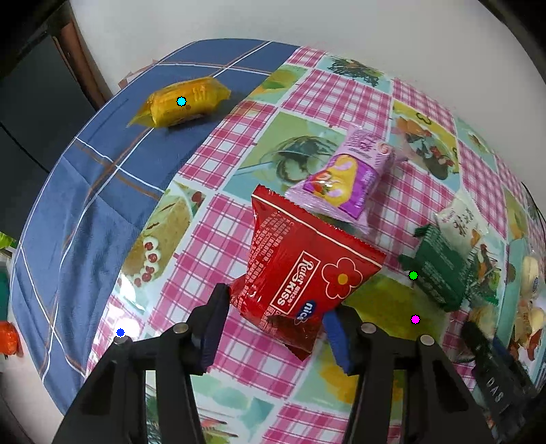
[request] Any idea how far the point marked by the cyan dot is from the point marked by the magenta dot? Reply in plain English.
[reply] I'd say 30.0 cm.
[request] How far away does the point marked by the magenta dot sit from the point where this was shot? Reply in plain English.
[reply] The point marked by the magenta dot sits about 13.6 cm away.
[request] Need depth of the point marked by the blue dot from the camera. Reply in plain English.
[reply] Approximately 13.1 cm.
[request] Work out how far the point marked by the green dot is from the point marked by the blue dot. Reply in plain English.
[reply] Somewhere around 25.2 cm.
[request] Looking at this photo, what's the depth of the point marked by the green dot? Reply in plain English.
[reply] Depth: 14.2 cm.
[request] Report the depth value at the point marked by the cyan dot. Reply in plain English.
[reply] Close to 16.8 cm.
